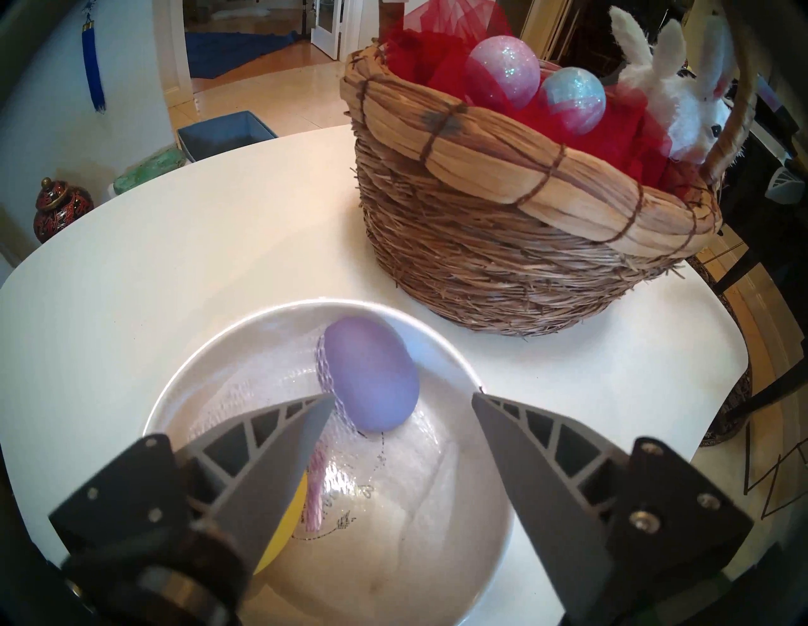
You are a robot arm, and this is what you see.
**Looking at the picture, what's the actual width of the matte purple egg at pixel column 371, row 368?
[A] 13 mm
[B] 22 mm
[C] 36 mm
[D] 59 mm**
C

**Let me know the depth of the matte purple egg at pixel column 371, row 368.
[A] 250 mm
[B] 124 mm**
B

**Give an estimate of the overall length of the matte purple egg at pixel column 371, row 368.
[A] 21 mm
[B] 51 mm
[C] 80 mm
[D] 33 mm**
B

